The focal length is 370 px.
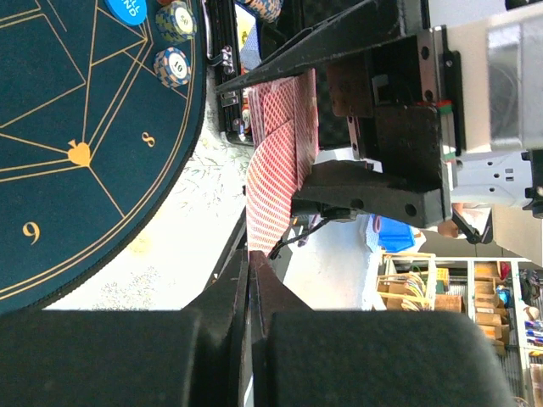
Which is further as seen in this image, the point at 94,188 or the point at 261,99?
the point at 94,188

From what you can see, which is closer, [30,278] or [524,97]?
[524,97]

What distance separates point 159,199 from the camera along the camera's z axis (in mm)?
383

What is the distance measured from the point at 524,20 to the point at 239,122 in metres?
0.36

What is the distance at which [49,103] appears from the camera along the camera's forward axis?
0.29 meters

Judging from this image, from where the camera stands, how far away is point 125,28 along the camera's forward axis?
36.1cm

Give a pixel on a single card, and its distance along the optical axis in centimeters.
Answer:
[269, 191], 18.3 centimeters

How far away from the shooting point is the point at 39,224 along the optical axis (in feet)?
0.90

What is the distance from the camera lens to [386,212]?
0.20 meters

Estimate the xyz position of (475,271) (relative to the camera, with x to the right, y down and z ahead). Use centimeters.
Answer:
(221.1, 74.3, 401.7)

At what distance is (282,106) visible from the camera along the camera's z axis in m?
0.20

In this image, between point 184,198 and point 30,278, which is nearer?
point 30,278

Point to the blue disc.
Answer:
(128, 7)

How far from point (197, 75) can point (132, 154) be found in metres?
0.15

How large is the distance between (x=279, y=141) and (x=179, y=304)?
0.909ft

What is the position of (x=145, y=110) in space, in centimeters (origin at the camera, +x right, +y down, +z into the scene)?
(-13.1, -9.7, 37.4)

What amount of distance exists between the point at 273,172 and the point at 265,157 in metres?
0.01

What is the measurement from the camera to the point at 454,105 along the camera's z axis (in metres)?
0.18

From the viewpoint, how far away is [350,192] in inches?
8.44
